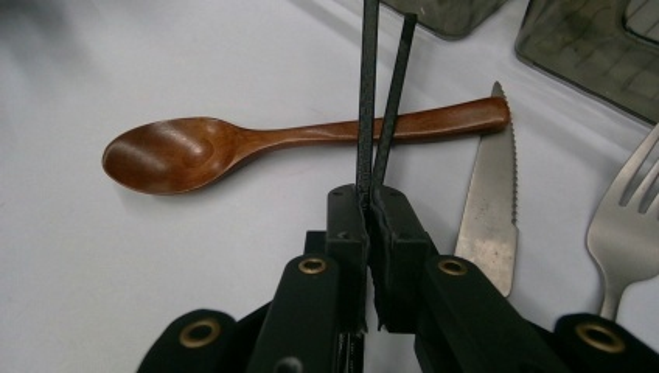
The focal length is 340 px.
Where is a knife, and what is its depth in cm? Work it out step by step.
Position in the image: (488, 204)
Edge pixels: (465, 205), (514, 210)
Span in pixels = √((514 - 465)² + (210 - 205)²) = 49 px
Actual span ≈ 1.8 cm
Depth = focal length · actual span / span in pixels = 340 · 1.8 / 49 = 12.5 cm
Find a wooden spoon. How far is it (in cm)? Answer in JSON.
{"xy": [235, 143], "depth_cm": 15.5}
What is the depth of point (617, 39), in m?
0.12
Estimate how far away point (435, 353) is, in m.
0.06
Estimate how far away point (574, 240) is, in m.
0.12
